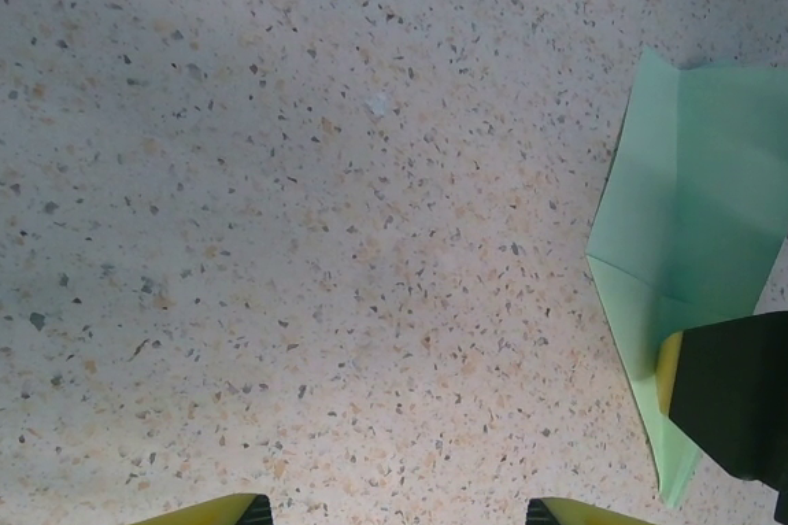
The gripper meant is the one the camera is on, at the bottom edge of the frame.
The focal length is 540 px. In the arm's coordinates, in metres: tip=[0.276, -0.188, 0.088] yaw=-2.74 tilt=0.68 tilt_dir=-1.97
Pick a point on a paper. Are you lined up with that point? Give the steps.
Paper: at (722, 141)
Where the gripper would land if it went straight down: (270, 433)
Error right in the image ≈ 0.213 m
Error up in the image ≈ 0.117 m
Image right, in the arm's axes = (cos(yaw), sin(yaw)) = (cos(-2.74), sin(-2.74)) = (-0.920, -0.391)
Image up, in the arm's axes = (-sin(yaw), cos(yaw)) = (0.391, -0.920)
Move = error right * image right + error up * image up = 0.213 * (-0.920, -0.391) + 0.117 * (0.391, -0.920) = (-0.150, -0.191) m
Goal = tip + move = (0.276, -0.188) + (-0.150, -0.191) = (0.126, -0.379) m
Length of the move = sqrt((-0.150)^2 + (-0.191)^2) = 0.243 m
Lined up (within 0.02 m)? 0.243 >= 0.02, so no
